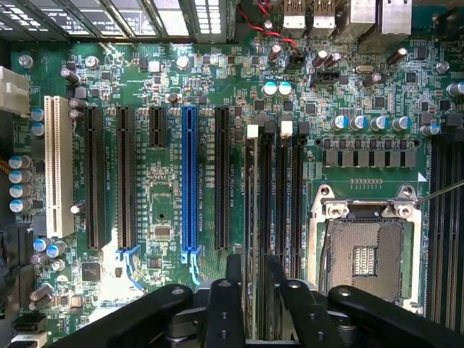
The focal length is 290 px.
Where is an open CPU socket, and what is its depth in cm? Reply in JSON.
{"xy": [366, 257], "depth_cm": 18.9}
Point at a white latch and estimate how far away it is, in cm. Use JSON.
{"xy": [252, 130], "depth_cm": 16.7}
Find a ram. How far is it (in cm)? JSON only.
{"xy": [254, 238], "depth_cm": 18.8}
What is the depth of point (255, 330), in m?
0.19
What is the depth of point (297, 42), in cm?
18.3
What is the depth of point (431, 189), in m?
0.19
